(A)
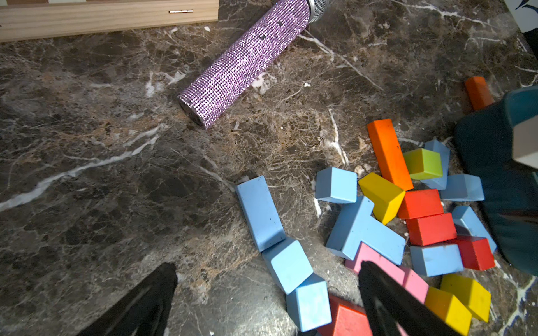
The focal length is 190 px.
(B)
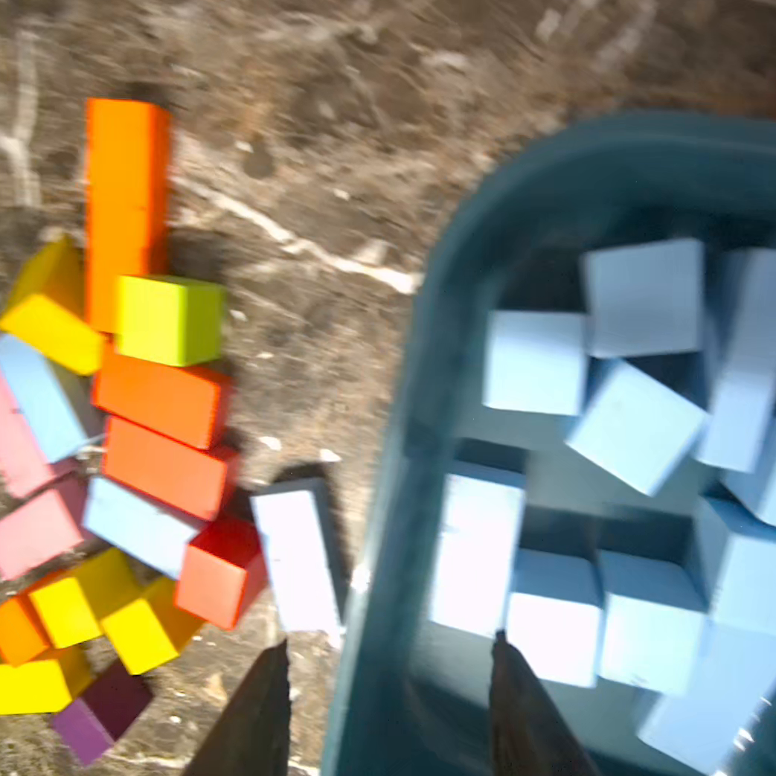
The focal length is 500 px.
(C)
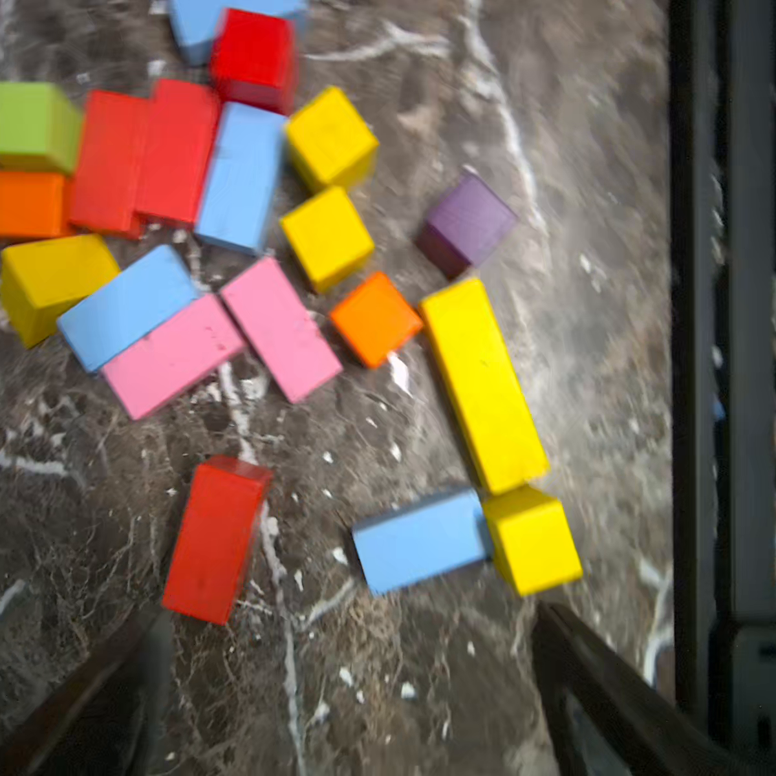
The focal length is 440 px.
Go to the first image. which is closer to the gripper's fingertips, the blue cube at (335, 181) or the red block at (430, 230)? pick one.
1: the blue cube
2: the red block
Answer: 1: the blue cube
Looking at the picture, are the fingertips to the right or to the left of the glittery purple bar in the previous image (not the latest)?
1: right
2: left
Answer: 1: right
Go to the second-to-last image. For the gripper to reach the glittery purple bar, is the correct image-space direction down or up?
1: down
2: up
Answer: 1: down
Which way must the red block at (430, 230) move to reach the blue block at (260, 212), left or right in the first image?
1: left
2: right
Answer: 1: left
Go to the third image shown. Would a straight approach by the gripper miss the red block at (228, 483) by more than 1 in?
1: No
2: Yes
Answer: 2: Yes
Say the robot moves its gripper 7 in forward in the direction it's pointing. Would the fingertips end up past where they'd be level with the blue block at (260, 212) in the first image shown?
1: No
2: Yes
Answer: 2: Yes
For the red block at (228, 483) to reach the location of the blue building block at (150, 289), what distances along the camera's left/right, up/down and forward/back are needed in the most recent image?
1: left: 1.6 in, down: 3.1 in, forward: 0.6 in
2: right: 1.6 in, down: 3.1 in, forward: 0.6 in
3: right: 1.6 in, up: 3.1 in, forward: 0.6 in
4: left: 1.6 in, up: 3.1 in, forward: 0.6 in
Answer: 4: left: 1.6 in, up: 3.1 in, forward: 0.6 in
